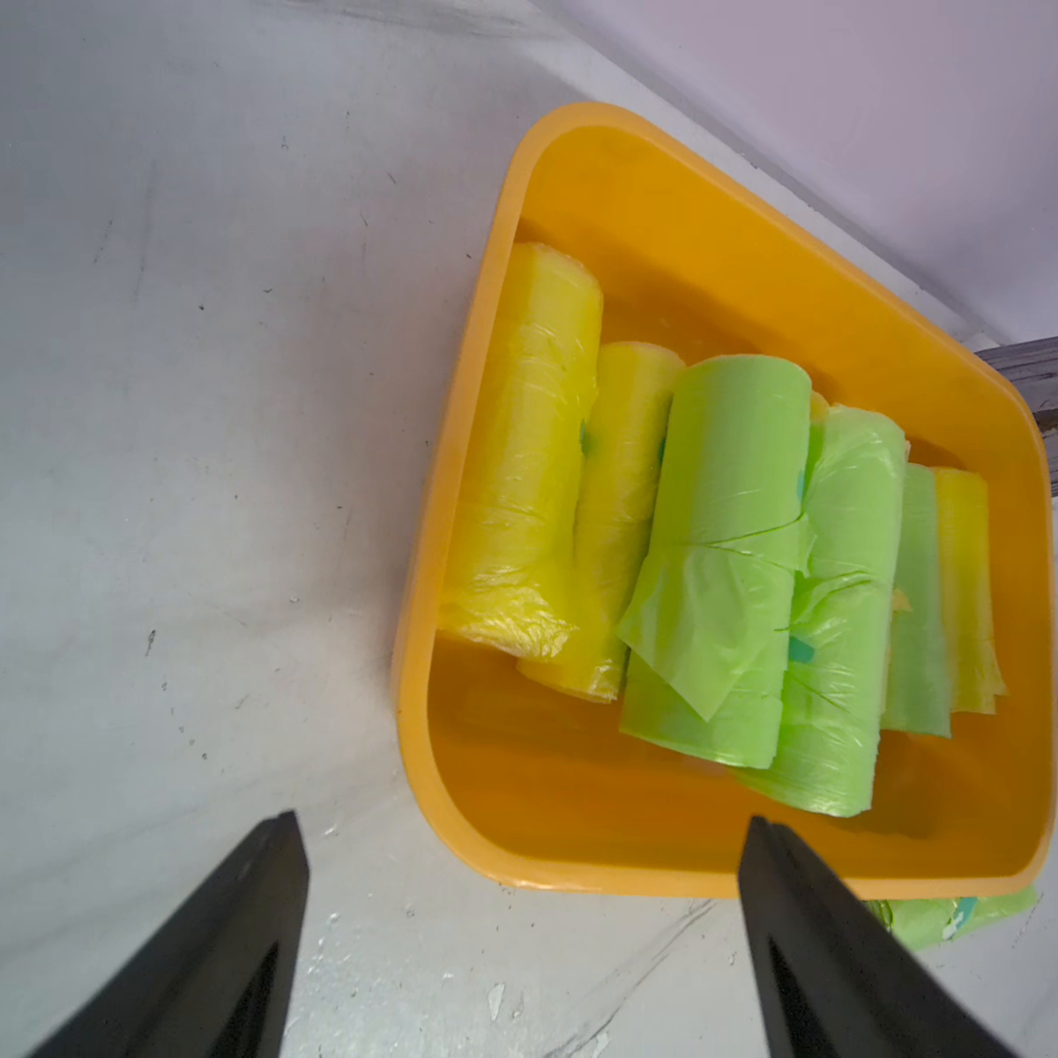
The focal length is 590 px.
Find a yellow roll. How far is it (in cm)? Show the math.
Pixel: (639, 368)
Edges: (566, 692), (656, 345)
Apparent span = √((656 − 566)² + (692 − 345)²) = 358 px
Physical span ≈ 12.9 cm
Distance = focal length × physical span / apparent span = 590 × 12.9 / 358 = 21.3 cm
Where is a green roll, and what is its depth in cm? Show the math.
Pixel: (704, 629)
Edges: (686, 752), (754, 355)
Apparent span = √((754 − 686)² + (752 − 355)²) = 403 px
Physical span ≈ 12.5 cm
Distance = focal length × physical span / apparent span = 590 × 12.5 / 403 = 18.3 cm
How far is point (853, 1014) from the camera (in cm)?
6.7
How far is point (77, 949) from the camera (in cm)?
17.1
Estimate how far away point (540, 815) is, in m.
0.197
